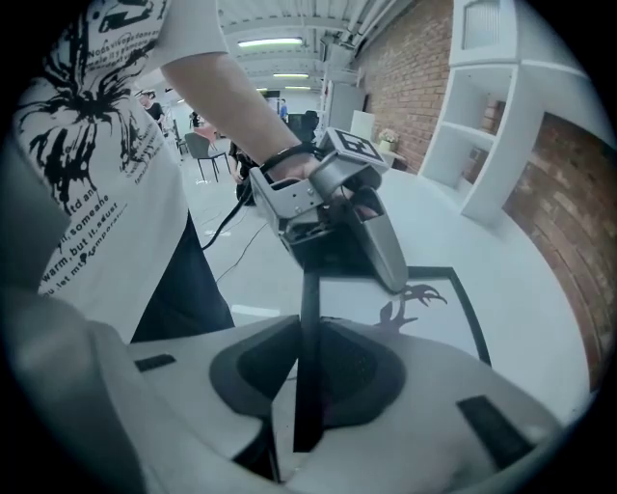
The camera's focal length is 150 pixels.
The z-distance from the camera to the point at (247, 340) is 0.065 metres.
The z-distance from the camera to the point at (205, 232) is 1.201 metres.
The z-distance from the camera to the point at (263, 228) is 1.248 metres.
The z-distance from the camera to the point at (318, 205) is 0.116 metres.
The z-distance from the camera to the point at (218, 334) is 0.065 metres.
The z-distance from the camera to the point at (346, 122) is 1.868 metres.
